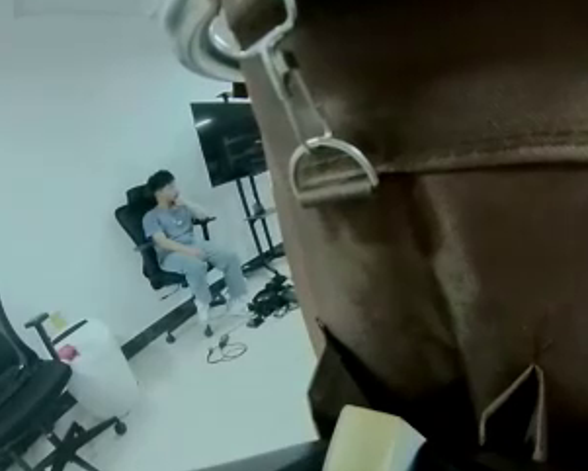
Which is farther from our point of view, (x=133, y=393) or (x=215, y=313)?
(x=215, y=313)

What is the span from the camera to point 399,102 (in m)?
0.09

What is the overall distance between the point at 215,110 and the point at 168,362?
265.5 centimetres

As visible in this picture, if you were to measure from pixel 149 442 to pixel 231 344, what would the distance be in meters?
0.96

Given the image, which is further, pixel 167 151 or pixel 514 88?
pixel 167 151

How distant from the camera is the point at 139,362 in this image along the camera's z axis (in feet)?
8.15

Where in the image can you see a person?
[182,245]

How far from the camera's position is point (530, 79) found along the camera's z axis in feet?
0.19

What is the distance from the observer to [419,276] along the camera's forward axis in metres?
0.11

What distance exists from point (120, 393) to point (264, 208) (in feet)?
8.51

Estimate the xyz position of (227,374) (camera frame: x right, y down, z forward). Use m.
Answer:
(-0.511, 0.951, 1.988)

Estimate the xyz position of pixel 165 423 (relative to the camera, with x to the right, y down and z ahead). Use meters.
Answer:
(-0.907, 1.141, 1.689)

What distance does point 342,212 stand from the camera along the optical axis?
4.64 inches

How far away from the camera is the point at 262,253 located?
3.77 meters

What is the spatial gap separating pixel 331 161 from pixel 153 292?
3201 millimetres

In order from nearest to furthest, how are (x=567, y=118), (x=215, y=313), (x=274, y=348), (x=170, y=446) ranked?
(x=567, y=118) → (x=170, y=446) → (x=274, y=348) → (x=215, y=313)

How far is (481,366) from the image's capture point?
100 millimetres

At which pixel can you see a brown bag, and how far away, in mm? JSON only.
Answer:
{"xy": [583, 233], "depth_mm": 58}

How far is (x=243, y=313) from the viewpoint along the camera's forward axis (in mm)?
2791
